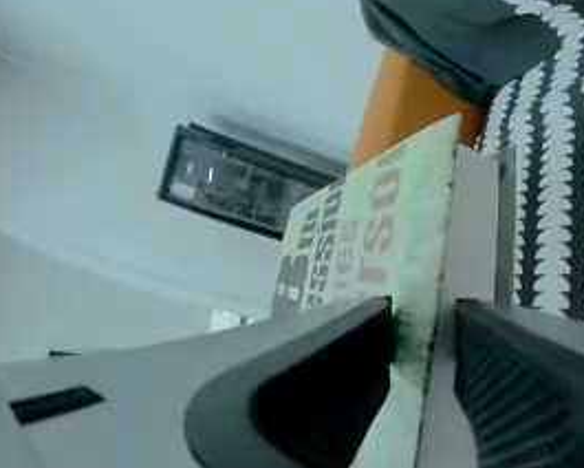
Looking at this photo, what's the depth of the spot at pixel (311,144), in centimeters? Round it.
156cm
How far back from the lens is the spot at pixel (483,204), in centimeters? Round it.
10cm
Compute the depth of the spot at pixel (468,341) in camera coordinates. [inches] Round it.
4in
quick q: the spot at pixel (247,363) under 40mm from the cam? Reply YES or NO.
NO
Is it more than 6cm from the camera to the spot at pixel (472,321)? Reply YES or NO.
YES
